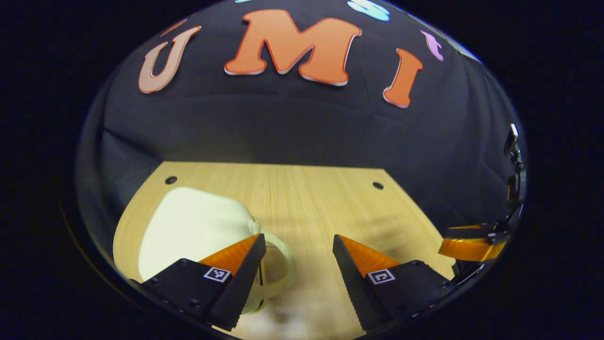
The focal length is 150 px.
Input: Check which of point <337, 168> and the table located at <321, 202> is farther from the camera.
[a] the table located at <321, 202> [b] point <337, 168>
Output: b
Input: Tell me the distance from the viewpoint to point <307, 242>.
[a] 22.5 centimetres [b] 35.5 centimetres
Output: b
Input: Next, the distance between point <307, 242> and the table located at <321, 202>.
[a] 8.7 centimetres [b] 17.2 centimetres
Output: b
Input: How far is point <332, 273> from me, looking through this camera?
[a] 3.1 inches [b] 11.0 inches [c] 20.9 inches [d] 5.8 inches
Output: b
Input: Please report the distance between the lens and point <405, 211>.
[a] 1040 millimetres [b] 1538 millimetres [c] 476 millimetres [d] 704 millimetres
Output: c
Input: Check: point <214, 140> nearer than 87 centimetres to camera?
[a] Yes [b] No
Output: a
